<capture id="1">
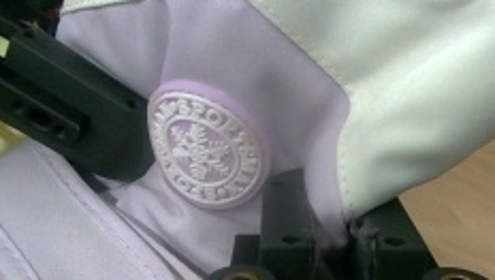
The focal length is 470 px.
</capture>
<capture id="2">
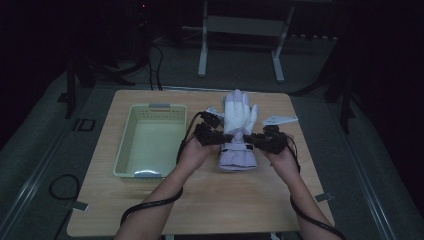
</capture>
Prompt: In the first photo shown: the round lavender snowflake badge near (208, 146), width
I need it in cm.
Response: ~2.7 centimeters

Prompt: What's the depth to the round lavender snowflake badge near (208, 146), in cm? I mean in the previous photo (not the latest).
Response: ~8.7 centimeters

